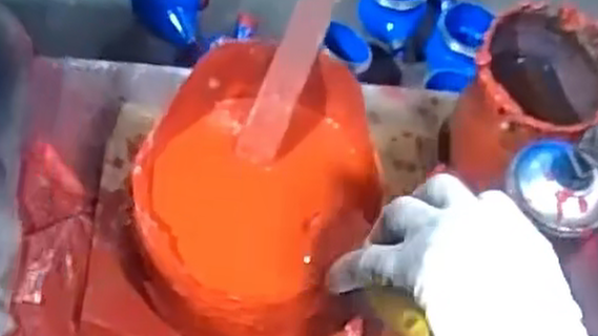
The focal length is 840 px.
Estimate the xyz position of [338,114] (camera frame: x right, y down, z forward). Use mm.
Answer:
(27, -36, 572)

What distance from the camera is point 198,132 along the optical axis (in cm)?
54.5

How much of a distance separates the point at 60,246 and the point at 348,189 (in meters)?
0.201

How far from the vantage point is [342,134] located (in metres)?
0.572

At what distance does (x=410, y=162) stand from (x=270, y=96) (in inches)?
6.88

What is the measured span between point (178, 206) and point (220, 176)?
3.4cm

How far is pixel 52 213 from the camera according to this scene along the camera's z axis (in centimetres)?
60.9

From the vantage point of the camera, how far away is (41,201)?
60.8cm

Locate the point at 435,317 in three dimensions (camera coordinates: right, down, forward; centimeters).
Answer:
(6.4, 7.0, 39.6)

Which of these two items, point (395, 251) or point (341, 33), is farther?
point (341, 33)

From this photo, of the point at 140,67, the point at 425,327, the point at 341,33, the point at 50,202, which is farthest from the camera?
the point at 341,33

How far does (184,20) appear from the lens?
0.983 metres

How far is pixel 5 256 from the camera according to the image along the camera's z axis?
0.214m

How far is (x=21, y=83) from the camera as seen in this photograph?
8.75 inches

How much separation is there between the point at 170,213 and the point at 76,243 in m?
0.083

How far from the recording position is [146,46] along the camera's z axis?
1000 millimetres

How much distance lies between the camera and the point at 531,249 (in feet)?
1.395

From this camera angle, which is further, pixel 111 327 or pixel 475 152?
pixel 475 152

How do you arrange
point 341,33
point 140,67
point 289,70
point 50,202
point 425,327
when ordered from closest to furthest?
point 425,327 < point 289,70 < point 50,202 < point 140,67 < point 341,33

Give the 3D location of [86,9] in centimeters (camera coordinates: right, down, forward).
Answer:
(-25.3, -18.8, 99.2)

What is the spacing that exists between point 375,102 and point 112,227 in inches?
9.77

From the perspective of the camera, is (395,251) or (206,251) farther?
(206,251)

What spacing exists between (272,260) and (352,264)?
0.137 meters
